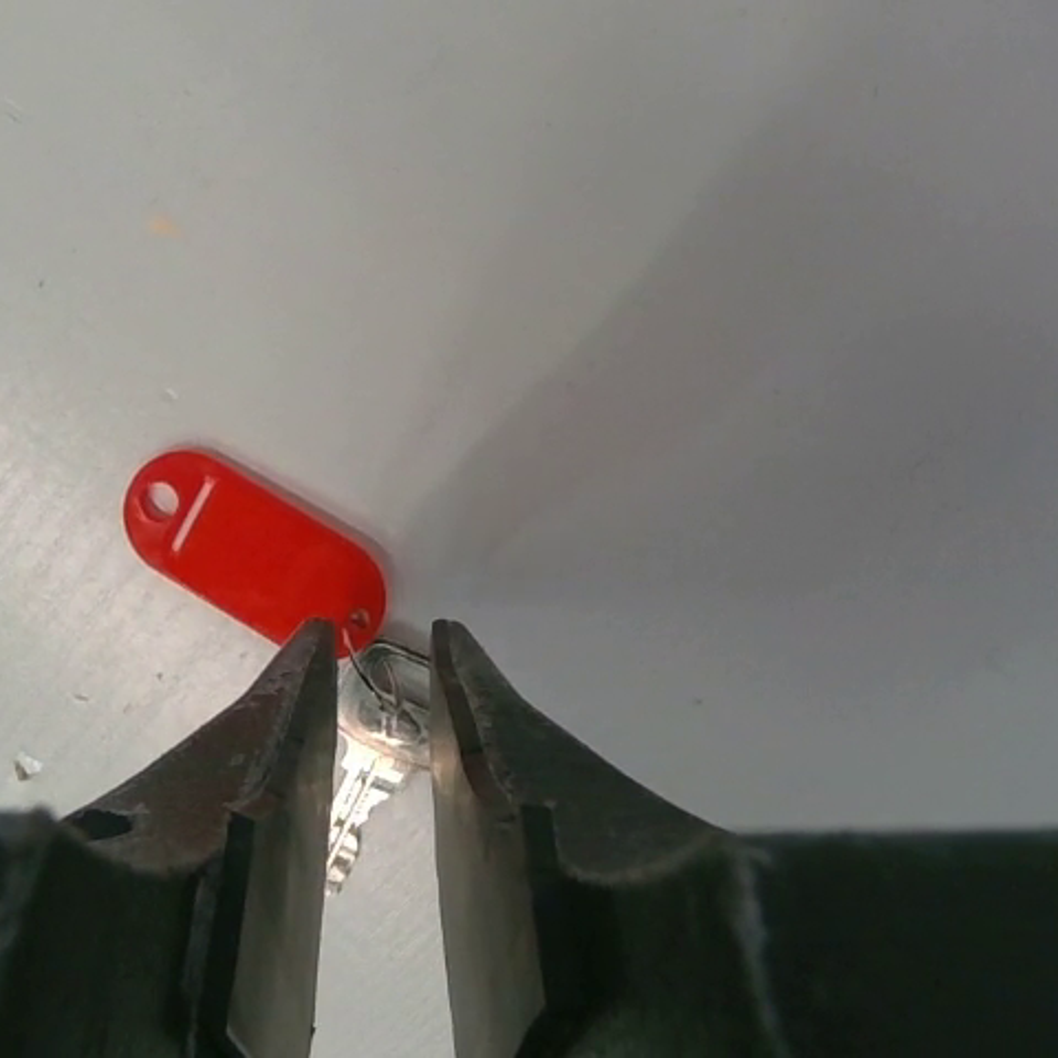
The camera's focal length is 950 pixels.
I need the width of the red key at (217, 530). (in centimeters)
2.3 cm

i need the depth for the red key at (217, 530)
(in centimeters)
16.2 cm

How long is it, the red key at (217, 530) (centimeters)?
4.9 cm

